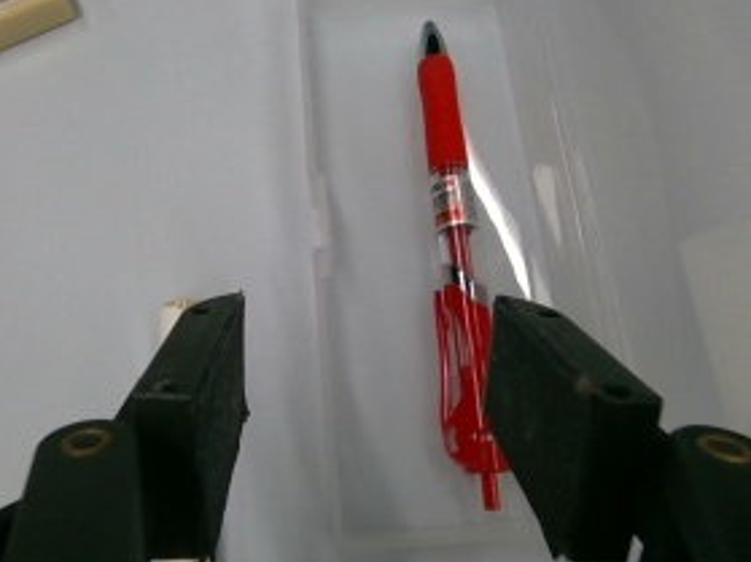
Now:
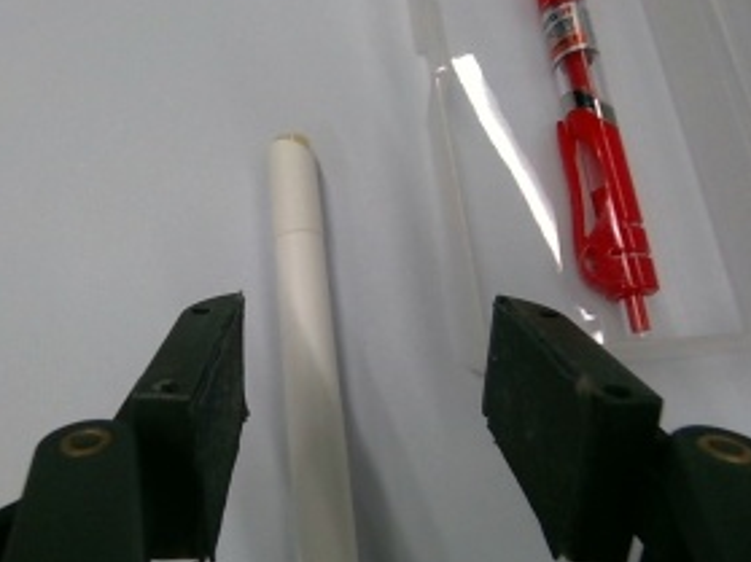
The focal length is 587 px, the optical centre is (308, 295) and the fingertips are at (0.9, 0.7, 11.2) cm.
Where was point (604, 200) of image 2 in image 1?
[470, 377]
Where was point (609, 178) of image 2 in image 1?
[476, 356]
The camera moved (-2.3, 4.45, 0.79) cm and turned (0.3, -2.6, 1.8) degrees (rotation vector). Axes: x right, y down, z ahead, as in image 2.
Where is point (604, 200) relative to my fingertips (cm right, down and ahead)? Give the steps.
Same point in image 1: (470, 377)
Lens distortion: small
With the camera's turn undone = (470, 377) rotated by (-0.3, 2.6, -1.8) degrees = (502, 376)
Parallax in y = 376 - 200 = 176 px
Pixels from centre = 376 - 295 = 81 px
Depth = (focal length * move down - pixels from centre * move ahead) / parallax = (587 * 4.45 - 81 * 0.79) / 176 = (2612.15 - 63.99) / 176 = 2548.16 / 176 = 14.5 cm
Right of the camera = (x - centre x) * depth / focal length = (604 - 308) * 14.5 / 587 = 7.3 cm
Down from the camera = (y - centre y) * depth / focal length = (200 - 295) * 14.5 / 587 = -2.3 cm
Offset = (right, down, depth) - fingertips = (7.3, -2.3, 14.5) - (0.9, 0.7, 11.2) = (6.4, -3.0, 3.3) cm
Is that point where the fingertips would close? no
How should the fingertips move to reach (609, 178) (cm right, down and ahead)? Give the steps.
Same point in image 1: (476, 356)
Lens distortion: small
With the camera's turn undone = (476, 356) rotated by (-0.3, 2.6, -1.8) degrees = (507, 354)
Parallax in y = 354 - 178 = 176 px
Pixels from centre = 354 - 295 = 59 px
Depth = (focal length * move down - pixels from centre * move ahead) / parallax = (587 * 4.45 - 59 * 0.79) / 176 = (2612.15 - 46.61) / 176 = 2565.54 / 176 = 14.6 cm
Right of the camera = (x - centre x) * depth / focal length = (609 - 308) * 14.6 / 587 = 7.5 cm
Down from the camera = (y - centre y) * depth / focal length = (178 - 295) * 14.6 / 587 = -2.9 cm
Offset = (right, down, depth) - fingertips = (7.5, -2.9, 14.6) - (0.9, 0.7, 11.2) = (6.6, -3.6, 3.4) cm
Is that point where the fingertips would close? no
